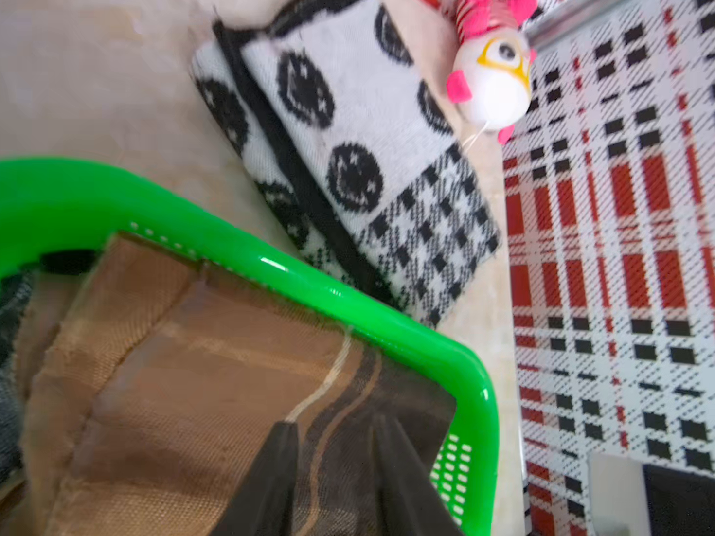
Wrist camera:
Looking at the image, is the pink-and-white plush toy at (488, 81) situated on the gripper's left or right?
right
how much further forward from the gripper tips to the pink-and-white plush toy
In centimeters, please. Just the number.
38.9
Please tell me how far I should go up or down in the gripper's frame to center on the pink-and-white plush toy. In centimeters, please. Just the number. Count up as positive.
8.1
